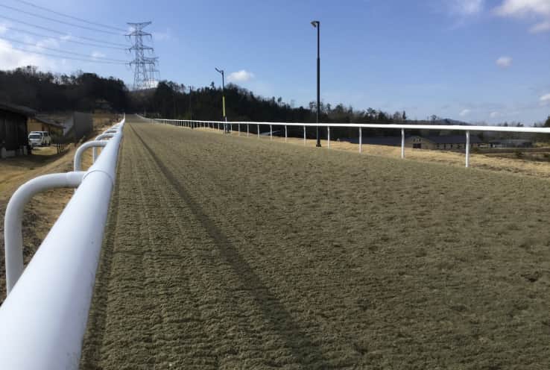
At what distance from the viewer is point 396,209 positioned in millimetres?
5984

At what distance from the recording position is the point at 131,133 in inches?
1254

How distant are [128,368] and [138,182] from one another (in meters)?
6.41

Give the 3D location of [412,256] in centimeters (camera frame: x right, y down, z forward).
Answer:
(120, 63, 400)

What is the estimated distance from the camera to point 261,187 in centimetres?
781

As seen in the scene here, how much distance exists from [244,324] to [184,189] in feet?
16.7

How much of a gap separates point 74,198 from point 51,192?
343 inches

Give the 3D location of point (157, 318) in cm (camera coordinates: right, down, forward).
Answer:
(-70, 80, 274)

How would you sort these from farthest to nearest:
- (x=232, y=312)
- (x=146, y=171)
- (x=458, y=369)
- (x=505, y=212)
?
(x=146, y=171) > (x=505, y=212) > (x=232, y=312) > (x=458, y=369)

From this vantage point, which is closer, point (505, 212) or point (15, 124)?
point (505, 212)

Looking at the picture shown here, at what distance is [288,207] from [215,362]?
3.96 meters

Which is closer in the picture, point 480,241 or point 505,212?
point 480,241

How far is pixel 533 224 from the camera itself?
510 cm

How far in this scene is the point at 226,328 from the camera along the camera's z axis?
262cm

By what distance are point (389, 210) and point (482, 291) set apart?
2708 mm

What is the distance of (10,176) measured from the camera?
2392 centimetres

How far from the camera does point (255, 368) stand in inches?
87.3

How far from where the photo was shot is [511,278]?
137 inches

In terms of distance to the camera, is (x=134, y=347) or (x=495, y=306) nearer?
(x=134, y=347)

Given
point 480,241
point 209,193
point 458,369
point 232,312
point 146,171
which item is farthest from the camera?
point 146,171

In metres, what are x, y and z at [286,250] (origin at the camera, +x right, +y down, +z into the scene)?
(0.10, 0.59, 4.16)

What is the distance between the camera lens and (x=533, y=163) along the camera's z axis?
468 inches

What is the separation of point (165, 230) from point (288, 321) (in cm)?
247
